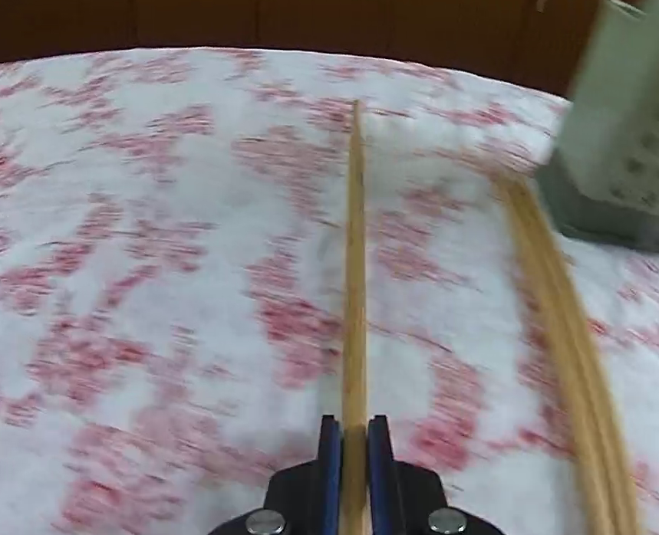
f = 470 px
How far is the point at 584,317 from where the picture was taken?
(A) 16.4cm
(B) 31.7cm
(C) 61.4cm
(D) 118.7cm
A
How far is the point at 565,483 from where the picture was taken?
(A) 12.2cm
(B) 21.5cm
A
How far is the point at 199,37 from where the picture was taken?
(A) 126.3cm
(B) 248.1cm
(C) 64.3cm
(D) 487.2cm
A
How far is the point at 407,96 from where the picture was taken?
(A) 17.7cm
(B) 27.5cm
B
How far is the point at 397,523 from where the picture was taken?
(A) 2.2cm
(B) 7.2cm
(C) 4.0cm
B
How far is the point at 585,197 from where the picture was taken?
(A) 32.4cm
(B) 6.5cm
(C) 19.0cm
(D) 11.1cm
C
